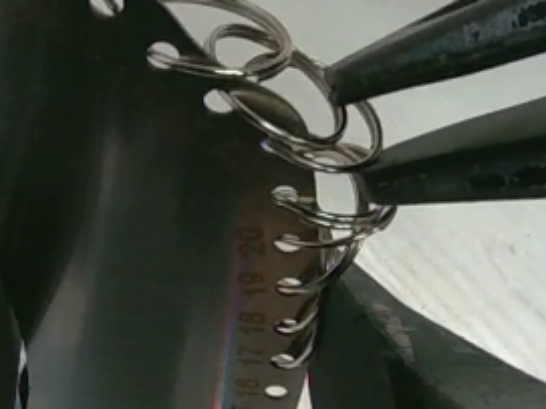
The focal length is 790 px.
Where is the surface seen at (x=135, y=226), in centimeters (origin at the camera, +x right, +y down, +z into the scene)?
(-2.0, 0.3, 11.2)

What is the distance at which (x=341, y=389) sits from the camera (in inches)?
4.61

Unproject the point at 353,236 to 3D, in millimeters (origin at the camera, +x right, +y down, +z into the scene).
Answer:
(11, 4, 115)

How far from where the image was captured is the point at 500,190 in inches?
3.76

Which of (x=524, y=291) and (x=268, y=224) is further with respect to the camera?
(x=524, y=291)

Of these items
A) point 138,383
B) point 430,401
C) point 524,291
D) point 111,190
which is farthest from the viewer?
point 524,291

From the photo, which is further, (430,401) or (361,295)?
(361,295)

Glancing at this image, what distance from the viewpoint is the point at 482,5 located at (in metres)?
0.093

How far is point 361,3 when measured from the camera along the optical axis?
260 millimetres

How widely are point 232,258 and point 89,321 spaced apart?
2.8 cm

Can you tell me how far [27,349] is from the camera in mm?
133

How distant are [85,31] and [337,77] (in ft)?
0.108

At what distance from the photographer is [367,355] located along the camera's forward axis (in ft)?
0.333

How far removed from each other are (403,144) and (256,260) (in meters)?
0.027

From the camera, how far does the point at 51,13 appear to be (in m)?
0.091

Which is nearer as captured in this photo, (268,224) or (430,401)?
(430,401)

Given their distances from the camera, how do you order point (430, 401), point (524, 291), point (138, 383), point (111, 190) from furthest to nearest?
point (524, 291) > point (138, 383) > point (111, 190) > point (430, 401)

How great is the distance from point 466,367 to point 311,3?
0.185 metres

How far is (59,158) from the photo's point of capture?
10.5 cm

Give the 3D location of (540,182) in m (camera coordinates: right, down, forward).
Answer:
(0.030, -0.003, 0.092)

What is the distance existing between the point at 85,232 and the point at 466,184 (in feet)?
0.175

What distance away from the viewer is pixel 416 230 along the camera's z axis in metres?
0.262

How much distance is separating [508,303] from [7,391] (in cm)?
18.8
